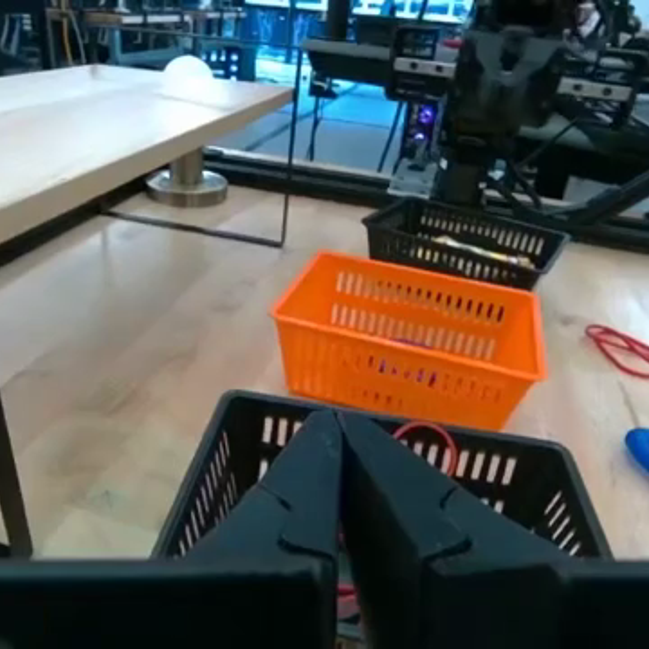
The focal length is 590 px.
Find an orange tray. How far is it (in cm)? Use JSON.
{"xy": [384, 366], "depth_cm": 32.8}
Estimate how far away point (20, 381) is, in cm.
36.2
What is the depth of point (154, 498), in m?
0.288
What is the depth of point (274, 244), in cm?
58.7
